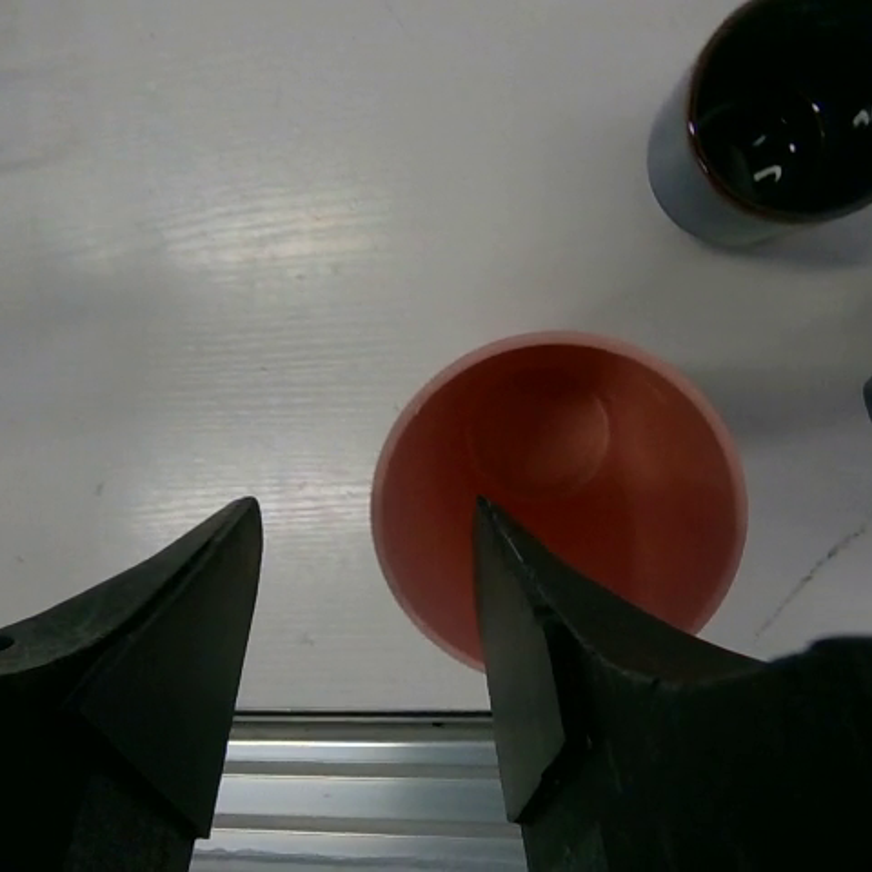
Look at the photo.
Q: How much do the fingers need to go left or right to get in line with the salmon-pink tumbler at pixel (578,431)? (Unit: inches) Number only. Count left as positive.
A: -3.0
Q: find the forward offset of the salmon-pink tumbler from the fingertips along the approach axis
(Unit: inches) Number only.
A: 3.7
